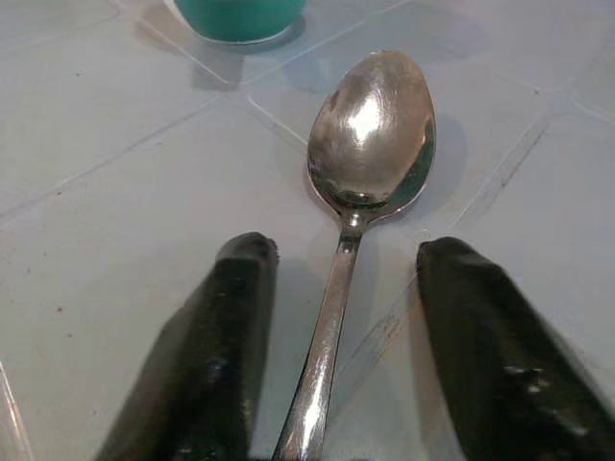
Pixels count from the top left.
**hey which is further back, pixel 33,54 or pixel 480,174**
That's pixel 33,54.

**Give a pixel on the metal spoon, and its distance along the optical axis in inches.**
370,144, 4.8 in

